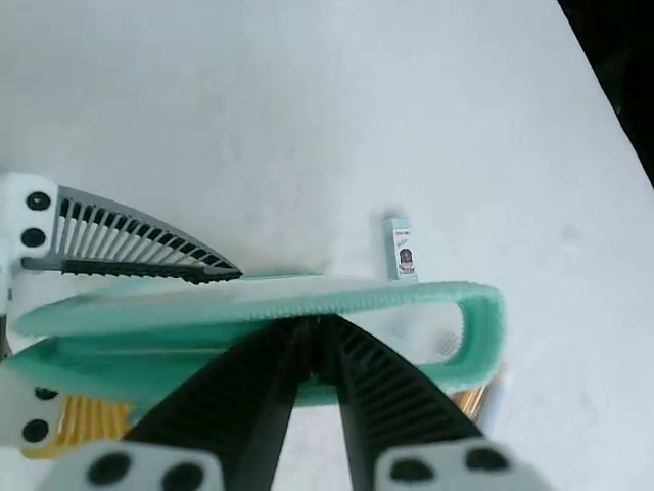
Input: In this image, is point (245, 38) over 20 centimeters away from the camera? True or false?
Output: True
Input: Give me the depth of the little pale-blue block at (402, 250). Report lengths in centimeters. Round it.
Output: From where the picture was taken, the little pale-blue block at (402, 250) is about 32 centimeters away.
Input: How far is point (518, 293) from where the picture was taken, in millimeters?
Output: Seen from the camera, point (518, 293) lies at a depth of 339 millimeters.
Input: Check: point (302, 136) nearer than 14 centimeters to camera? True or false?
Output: False
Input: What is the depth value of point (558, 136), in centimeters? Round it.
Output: The depth of point (558, 136) is 35 centimeters.
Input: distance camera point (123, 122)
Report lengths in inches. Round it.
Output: Measured from the camera, point (123, 122) is 11 inches away.
